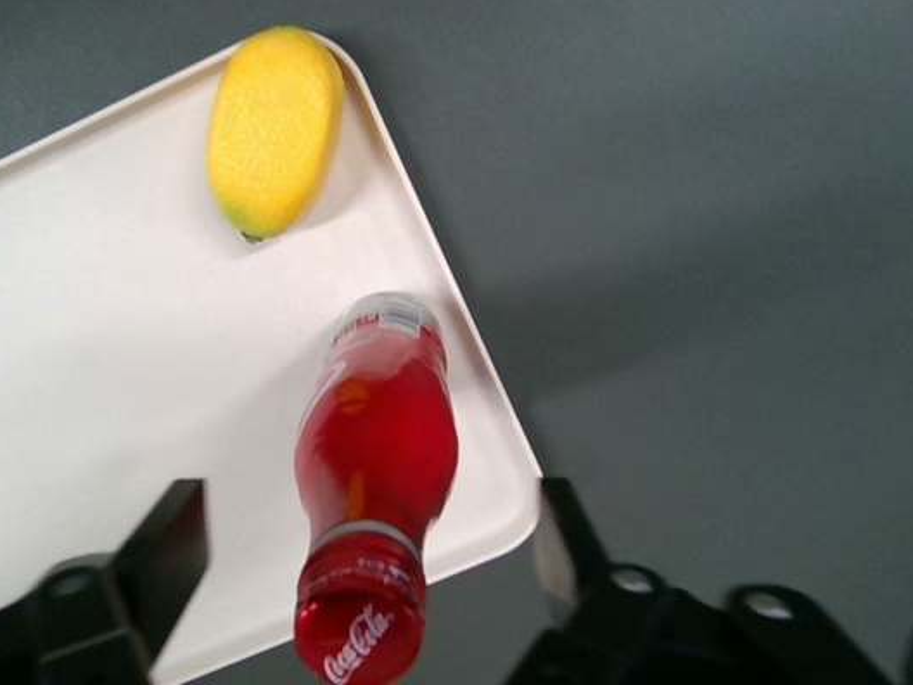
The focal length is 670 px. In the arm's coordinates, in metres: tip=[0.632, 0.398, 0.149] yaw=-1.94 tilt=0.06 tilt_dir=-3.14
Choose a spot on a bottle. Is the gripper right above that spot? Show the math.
Bottle: pixel (376, 452)
Going straight down, the gripper lands at: (363, 499)
Offset right in the image ≈ 0.003 m
Offset up in the image ≈ 0.006 m
Image right, in the arm's axes = (cos(yaw), sin(yaw)) = (cos(-1.94), sin(-1.94)) = (-0.361, -0.933)
Image up, in the arm's axes = (-sin(yaw), cos(yaw)) = (0.933, -0.361)
Move = offset right · image right + offset up · image up = 0.003 · (-0.361, -0.933) + 0.006 · (0.933, -0.361) = (0.005, -0.005) m
Goal = tip + move = (0.632, 0.398) + (0.005, -0.005) = (0.637, 0.393) m
Length of the move = √(0.005² + (-0.005)²) = 0.007 m
Lined up (within 0.02 m)? 0.007 < 0.02, so yes
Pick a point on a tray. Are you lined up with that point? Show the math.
Tray: pixel (70, 339)
Going straight down, the gripper lands at: (363, 499)
Offset right in the image ≈ -0.143 m
Offset up in the image ≈ -0.003 m
Image right, in the arm's axes = (cos(yaw), sin(yaw)) = (cos(-1.94), sin(-1.94)) = (-0.361, -0.933)
Image up, in the arm's axes = (-sin(yaw), cos(yaw)) = (0.933, -0.361)
Move = offset right · image right + offset up · image up = -0.143 · (-0.361, -0.933) + (-0.003) · (0.933, -0.361) = (0.049, 0.135) m
Goal = tip + move = (0.632, 0.398) + (0.049, 0.135) = (0.681, 0.533) m
Length of the move = √(0.049² + 0.135²) = 0.144 m
Lined up (within 0.02 m)? 0.144 ≥ 0.02, so no
